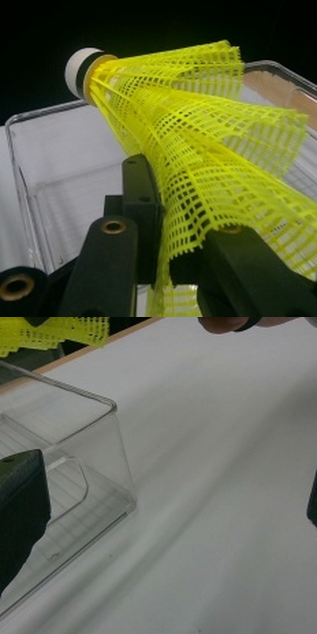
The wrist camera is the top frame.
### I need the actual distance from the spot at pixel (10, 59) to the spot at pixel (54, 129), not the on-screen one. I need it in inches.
That's roughly 19.1 in.

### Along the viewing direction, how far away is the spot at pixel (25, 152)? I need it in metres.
The depth is 0.291 m.

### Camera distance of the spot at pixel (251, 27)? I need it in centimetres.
Its depth is about 112.7 cm.

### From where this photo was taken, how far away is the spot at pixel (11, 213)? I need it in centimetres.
23.9 cm, roughly.

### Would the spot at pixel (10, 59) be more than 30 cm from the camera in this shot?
Yep.

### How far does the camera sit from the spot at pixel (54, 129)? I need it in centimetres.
Somewhere near 31.8 cm.

